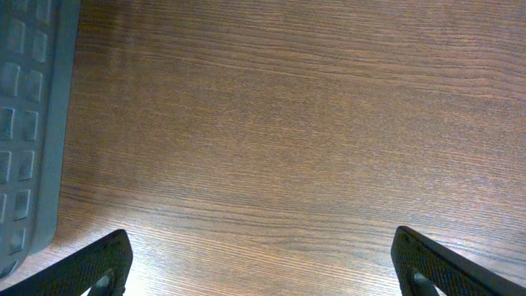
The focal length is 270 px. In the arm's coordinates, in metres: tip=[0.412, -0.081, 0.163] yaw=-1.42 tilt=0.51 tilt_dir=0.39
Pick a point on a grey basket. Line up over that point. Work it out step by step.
Grey basket: at (39, 21)
Going straight down, the gripper lands at: (285, 189)
Error right in the image ~ -0.223 m
Error up in the image ~ 0.154 m
Image right, in the arm's axes = (cos(yaw), sin(yaw)) = (cos(-1.42), sin(-1.42)) = (0.150, -0.989)
Image up, in the arm's axes = (-sin(yaw), cos(yaw)) = (0.989, 0.150)
Move = error right * image right + error up * image up = -0.223 * (0.150, -0.989) + 0.154 * (0.989, 0.150) = (0.119, 0.244) m
New position = tip + move = (0.412, -0.081) + (0.119, 0.244) = (0.531, 0.163) m
Length of the move = sqrt(0.119**2 + 0.244**2) = 0.271 m
Lined up before moving (within 0.02 m)? 0.271 >= 0.02, so no
